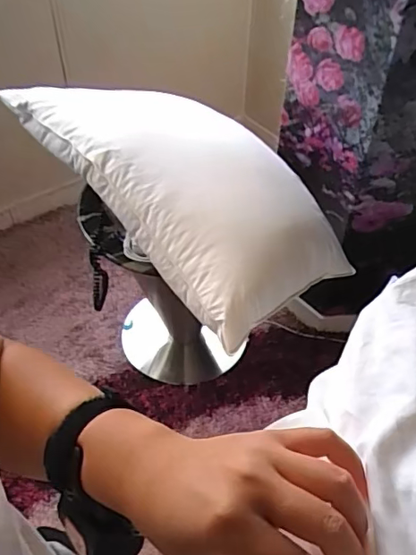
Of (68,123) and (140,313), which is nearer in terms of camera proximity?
(68,123)

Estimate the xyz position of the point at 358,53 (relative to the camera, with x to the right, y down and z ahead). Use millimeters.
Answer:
(316, -468, 1116)

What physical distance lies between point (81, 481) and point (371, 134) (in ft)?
3.502

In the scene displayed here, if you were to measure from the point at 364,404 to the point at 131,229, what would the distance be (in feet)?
2.632

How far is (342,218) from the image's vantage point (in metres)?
1.369

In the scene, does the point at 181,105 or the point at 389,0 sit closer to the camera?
the point at 389,0

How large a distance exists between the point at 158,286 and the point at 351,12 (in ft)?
2.755

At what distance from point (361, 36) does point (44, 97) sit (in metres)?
0.679

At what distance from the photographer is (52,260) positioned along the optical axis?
1.799 m

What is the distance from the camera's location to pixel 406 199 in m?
1.305

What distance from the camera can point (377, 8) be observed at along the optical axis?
1.054 meters

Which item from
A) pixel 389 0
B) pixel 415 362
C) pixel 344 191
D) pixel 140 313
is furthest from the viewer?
pixel 140 313

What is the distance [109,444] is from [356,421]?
5.74 inches

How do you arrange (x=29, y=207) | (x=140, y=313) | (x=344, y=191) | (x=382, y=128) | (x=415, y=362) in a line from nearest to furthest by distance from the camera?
(x=415, y=362) → (x=382, y=128) → (x=344, y=191) → (x=140, y=313) → (x=29, y=207)

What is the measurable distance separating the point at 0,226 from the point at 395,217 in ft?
4.206

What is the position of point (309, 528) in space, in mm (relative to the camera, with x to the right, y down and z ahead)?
(46, 114, 230)

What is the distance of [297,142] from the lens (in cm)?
134.7

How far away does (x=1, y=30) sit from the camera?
1.514 meters

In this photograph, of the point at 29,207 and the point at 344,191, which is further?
the point at 29,207

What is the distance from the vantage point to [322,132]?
1277 millimetres

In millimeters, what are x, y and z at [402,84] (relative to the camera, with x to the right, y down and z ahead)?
(402, -398, 1089)

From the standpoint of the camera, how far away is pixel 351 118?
46.93 inches

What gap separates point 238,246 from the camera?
1014mm
